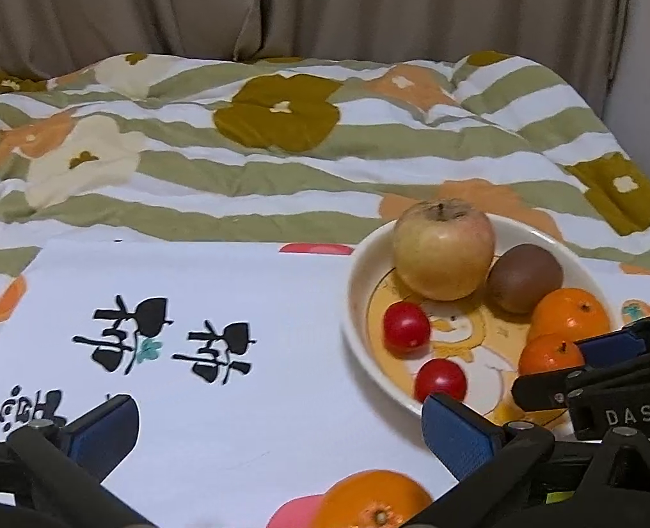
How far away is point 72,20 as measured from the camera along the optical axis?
1132 millimetres

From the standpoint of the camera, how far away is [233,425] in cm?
26.2

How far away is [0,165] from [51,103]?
35.0 cm

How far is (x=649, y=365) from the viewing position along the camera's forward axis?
146 mm

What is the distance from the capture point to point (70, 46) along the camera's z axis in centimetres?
120.6

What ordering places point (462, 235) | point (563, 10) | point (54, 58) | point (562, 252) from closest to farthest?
point (462, 235) < point (562, 252) < point (563, 10) < point (54, 58)

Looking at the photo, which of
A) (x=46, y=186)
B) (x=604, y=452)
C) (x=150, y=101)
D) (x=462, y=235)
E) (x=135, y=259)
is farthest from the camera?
(x=150, y=101)

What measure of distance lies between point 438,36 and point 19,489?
1.38 metres

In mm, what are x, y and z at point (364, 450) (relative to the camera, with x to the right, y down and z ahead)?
(24, 104, 254)

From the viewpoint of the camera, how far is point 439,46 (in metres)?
1.23

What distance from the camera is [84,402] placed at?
0.27 meters

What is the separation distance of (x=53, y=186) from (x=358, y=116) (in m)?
0.58

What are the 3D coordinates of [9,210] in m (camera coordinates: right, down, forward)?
(-0.566, -0.106, 0.724)

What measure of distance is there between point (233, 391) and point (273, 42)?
1.11 meters

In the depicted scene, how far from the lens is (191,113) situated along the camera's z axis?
92.4 cm

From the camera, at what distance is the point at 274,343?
0.31 m

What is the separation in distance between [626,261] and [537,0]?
0.89 metres

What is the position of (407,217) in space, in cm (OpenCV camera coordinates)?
(5.5, -3.2, 31.6)

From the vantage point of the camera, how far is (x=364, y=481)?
197 mm

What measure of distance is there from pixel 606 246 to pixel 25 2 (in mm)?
1587

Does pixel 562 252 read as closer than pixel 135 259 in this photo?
Yes

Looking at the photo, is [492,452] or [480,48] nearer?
[492,452]

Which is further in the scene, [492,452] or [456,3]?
[456,3]
